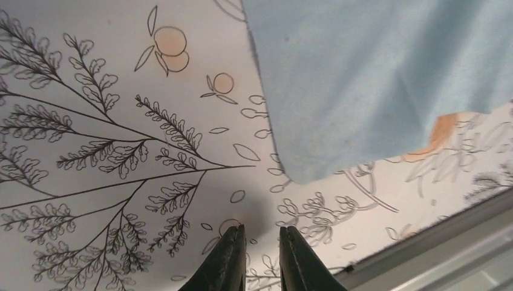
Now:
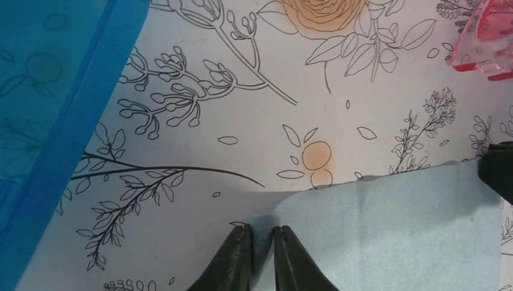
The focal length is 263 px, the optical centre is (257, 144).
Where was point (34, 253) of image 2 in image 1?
out of view
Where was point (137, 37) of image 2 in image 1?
out of view
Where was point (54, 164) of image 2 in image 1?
out of view
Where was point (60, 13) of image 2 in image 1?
out of view
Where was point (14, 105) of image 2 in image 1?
out of view
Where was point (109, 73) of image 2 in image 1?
out of view
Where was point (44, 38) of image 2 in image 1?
out of view
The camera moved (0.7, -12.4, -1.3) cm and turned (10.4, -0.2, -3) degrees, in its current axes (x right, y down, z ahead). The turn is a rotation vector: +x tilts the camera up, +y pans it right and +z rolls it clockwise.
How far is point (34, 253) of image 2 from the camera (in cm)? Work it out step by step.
Match in image 1: out of view, so can't triangulate
Depth: about 8.0 cm
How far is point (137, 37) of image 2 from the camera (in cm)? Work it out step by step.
Match in image 1: out of view, so can't triangulate
Depth: about 8.2 cm
